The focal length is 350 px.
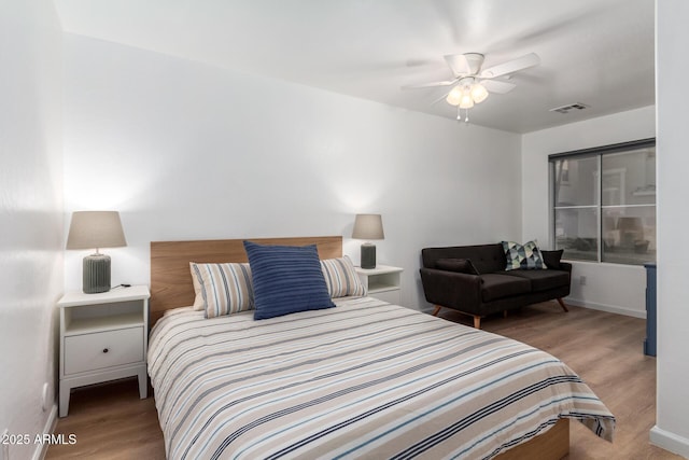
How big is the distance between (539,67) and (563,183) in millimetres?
2686

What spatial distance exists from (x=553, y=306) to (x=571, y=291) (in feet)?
1.16

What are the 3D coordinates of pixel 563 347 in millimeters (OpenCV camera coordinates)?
(2027, 1086, 3225)

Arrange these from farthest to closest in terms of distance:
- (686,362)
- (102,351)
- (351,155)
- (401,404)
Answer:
(351,155), (102,351), (686,362), (401,404)

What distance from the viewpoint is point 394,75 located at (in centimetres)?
312

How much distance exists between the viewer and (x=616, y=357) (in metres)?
3.01

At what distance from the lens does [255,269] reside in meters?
2.39

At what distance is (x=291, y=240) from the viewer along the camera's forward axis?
129 inches

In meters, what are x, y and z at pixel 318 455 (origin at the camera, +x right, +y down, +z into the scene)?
(-0.07, 0.63, 0.98)

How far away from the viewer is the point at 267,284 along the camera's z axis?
2.33 metres

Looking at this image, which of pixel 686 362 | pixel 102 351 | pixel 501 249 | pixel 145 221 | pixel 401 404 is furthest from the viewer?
pixel 501 249

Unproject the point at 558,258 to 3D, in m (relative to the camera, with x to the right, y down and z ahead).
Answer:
(2.77, 0.36, 4.52)

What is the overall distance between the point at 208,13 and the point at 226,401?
7.31 ft

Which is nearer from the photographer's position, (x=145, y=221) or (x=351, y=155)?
(x=145, y=221)

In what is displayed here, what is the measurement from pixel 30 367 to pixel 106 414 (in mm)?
736

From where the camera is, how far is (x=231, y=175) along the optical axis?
3.01 metres

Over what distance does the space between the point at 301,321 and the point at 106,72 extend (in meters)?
2.26

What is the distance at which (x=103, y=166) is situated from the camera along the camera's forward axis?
2.51 metres

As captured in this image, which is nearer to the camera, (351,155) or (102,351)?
(102,351)

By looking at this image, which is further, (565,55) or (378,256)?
(378,256)

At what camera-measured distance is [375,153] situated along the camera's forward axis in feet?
12.8

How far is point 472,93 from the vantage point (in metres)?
2.78

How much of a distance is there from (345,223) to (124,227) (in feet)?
6.47
